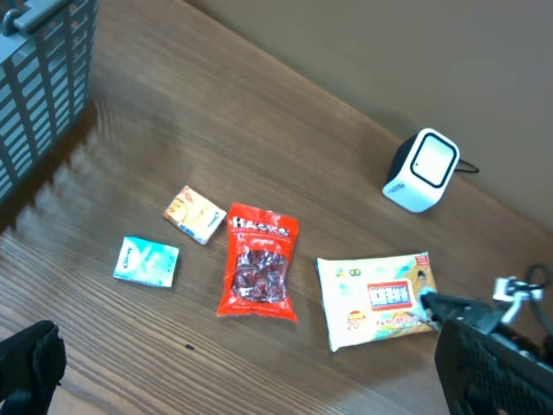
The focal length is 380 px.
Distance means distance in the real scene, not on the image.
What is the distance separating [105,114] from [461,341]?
1.884 feet

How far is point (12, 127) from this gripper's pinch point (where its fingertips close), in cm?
36.3

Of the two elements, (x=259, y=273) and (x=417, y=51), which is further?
(x=417, y=51)

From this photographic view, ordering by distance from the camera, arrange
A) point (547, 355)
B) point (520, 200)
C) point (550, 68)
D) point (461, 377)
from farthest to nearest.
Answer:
point (520, 200), point (550, 68), point (547, 355), point (461, 377)

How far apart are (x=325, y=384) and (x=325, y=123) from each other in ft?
1.44

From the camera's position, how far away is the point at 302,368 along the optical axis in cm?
53.3

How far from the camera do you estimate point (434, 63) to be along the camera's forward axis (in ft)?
2.03

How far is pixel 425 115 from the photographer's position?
71.0 centimetres

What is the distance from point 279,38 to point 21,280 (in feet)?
1.86

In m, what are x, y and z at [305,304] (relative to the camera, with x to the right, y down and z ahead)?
(0.043, 0.147, 0.567)

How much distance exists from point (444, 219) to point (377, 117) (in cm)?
23.4

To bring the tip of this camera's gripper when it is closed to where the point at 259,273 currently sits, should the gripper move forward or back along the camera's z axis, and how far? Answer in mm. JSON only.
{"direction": "forward", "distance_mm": 419}

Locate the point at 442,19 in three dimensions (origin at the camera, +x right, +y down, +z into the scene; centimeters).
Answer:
(24.1, -27.4, 55.6)

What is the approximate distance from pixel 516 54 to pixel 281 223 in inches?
16.52

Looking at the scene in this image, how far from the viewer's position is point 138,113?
1.861 ft

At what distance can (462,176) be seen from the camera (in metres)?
0.79

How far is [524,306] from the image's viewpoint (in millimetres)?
732

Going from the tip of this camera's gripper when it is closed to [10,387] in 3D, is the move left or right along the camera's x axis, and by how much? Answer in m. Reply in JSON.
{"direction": "left", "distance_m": 0.047}

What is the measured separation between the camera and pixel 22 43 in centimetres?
25.6

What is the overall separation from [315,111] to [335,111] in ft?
0.15

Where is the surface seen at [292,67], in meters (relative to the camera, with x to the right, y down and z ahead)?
(0.029, -0.268, 0.720)

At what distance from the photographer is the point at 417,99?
2.255 ft

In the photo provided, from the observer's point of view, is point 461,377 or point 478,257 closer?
point 461,377

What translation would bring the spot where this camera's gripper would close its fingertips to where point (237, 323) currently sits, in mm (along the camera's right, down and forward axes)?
(-47, 128, 425)

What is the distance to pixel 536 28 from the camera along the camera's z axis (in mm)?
525

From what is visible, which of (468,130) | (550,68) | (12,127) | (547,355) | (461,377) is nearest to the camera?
(461,377)

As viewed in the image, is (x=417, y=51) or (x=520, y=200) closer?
(x=417, y=51)
